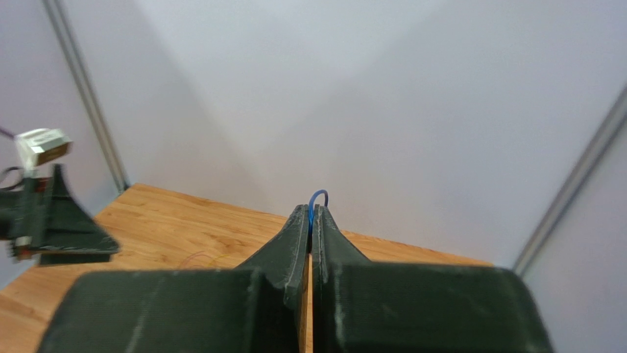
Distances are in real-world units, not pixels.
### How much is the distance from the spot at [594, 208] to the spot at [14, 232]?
about 87.6 cm

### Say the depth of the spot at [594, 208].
about 58.0 cm

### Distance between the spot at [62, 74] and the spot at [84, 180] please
about 29.8 cm

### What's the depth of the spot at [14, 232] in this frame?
about 33.0 cm

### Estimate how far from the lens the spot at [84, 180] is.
about 91.9 cm

